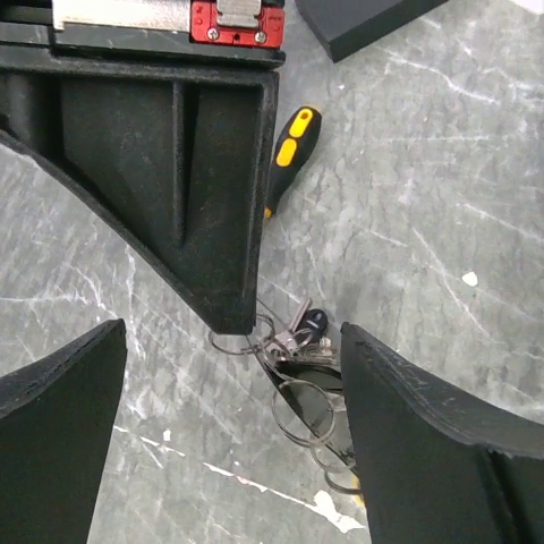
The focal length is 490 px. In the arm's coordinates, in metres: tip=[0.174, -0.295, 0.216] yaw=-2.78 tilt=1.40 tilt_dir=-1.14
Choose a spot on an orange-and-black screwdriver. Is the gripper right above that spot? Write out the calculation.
Orange-and-black screwdriver: at (302, 129)
Spot straight below the gripper: (241, 340)
Error right in the picture ≈ -0.015 m (measured in the arm's xy plane; from this camera angle, the point appears right of the landing spot)
Error up in the picture ≈ 0.243 m
Picture right, in the arm's axes = (cos(yaw), sin(yaw)) = (cos(-2.78), sin(-2.78)) = (-0.935, -0.354)
Picture up, in the arm's axes = (-sin(yaw), cos(yaw)) = (0.354, -0.935)
Move = error right · picture right + error up · picture up = -0.015 · (-0.935, -0.354) + 0.243 · (0.354, -0.935) = (0.100, -0.222) m
New position = tip + move = (0.174, -0.295) + (0.100, -0.222) = (0.274, -0.517) m
Length of the move = √(0.100² + (-0.222)²) = 0.243 m
Lined up (within 0.02 m)? 0.243 ≥ 0.02, so no
